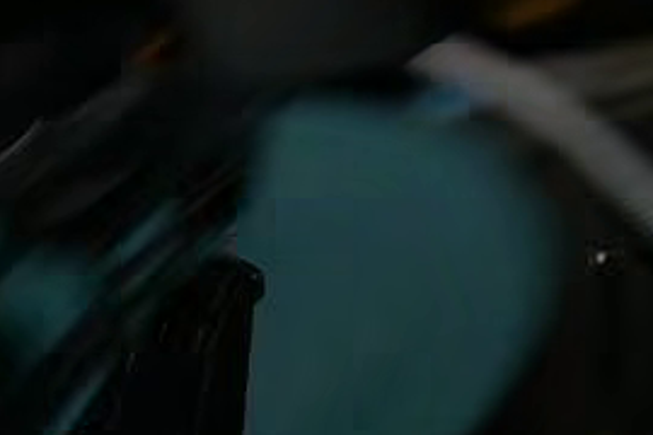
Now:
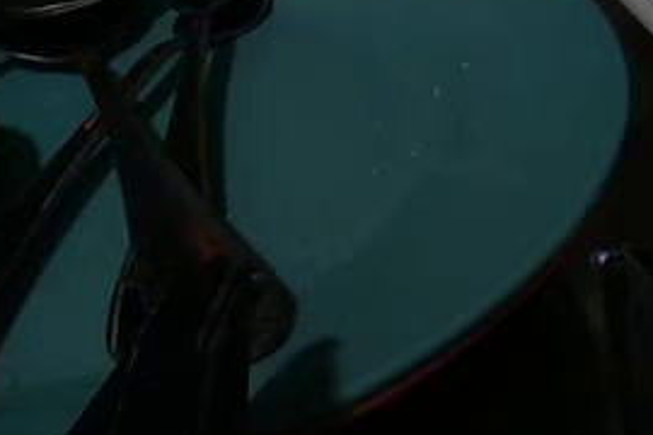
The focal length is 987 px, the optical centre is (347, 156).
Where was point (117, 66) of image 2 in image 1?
[115, 259]
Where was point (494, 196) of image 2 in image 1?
[417, 394]
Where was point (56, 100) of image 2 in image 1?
[60, 292]
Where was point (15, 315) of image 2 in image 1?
out of view
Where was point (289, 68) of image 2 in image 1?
[265, 258]
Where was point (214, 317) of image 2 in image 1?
on the gripper
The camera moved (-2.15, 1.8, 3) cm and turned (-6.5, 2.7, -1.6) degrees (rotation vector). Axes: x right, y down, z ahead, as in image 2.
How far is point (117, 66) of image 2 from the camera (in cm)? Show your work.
Same point in image 1: (115, 259)
Lens distortion: small
Corrected for the turn = (115, 259) rotated by (6.5, -2.7, 1.6) degrees = (65, 140)
Disparity in y = 140 − 66 = 74 px
Pixels from centre = 140 − 156 = -16 px
Depth = (focal length × move down − pixels from centre × move ahead) ÷ disparity = (987 × 1.8 − (-16) × 3) ÷ 74 = (1776.6 − (-48)) ÷ 74 = 1824.6 ÷ 74 = 24.7 cm
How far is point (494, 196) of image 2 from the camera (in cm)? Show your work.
Same point in image 1: (417, 394)
Lens distortion: small
Corrected for the turn = (417, 394) rotated by (6.5, -2.7, 1.6) degrees = (364, 279)
Disparity in x = 364 − 494 = -130 px
Pixels from centre = 364 − 347 = 17 px
Depth = (focal length × move right − pixels from centre × move ahead) ÷ disparity = (987 × (-2.15) − 17 × 3) ÷ (-130) = (-2122.05 − 51) ÷ (-130) = -2173.05 ÷ (-130) = 16.7 cm
